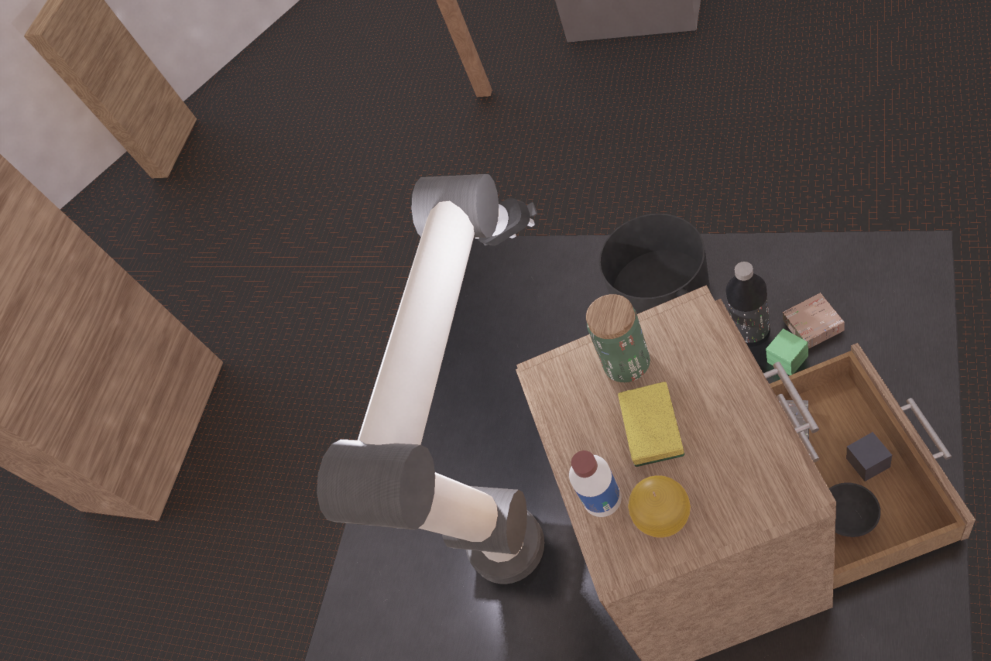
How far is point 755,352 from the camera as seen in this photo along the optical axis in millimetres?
1668

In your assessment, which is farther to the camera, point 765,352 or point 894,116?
point 894,116

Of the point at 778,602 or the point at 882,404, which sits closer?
the point at 778,602

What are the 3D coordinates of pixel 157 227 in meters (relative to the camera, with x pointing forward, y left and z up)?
(3.871, 1.447, 0.443)

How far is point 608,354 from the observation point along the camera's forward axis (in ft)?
3.924

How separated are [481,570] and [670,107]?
7.526 ft

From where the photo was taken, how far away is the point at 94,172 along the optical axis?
4174 mm

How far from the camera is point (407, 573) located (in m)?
1.638

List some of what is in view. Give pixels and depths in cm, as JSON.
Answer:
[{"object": "pot", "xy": [653, 260], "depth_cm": 184.1}, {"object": "jar", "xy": [618, 338], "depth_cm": 116.5}]

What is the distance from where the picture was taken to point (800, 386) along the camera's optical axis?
1.562m

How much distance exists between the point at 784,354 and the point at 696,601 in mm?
566

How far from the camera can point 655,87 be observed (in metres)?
3.441

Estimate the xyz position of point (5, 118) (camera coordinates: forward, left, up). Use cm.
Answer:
(379.2, 205.5, 88.8)

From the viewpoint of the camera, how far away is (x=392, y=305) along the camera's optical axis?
324.9 centimetres

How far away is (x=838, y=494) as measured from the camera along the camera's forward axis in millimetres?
1458

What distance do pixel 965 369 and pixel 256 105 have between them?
310.4 centimetres

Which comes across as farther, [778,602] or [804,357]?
[804,357]

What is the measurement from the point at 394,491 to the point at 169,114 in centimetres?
344.0
